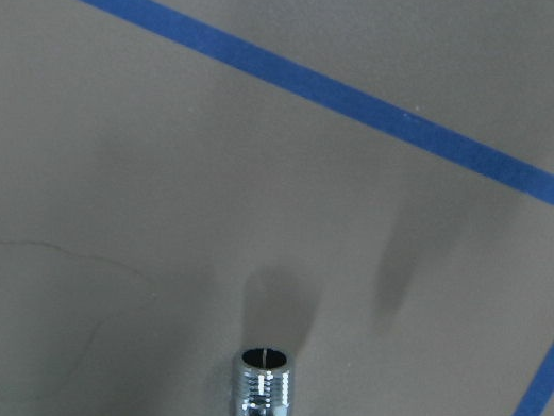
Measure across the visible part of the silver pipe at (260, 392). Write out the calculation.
Actual size: about 1.9 cm
Edge pixels: (232, 392), (291, 392)
Apparent size = 291 - 232 = 59 px
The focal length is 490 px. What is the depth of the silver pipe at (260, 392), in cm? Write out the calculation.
Distance from the camera = focal length * actual size / apparent size = 490 * 1.9 / 59 = 15.8 cm
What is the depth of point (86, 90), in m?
0.180
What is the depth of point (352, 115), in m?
0.179
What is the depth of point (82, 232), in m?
0.188
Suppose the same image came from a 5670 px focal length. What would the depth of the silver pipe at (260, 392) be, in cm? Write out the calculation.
Distance from the camera = focal length * actual size / apparent size = 5670 * 1.9 / 59 = 182.6 cm
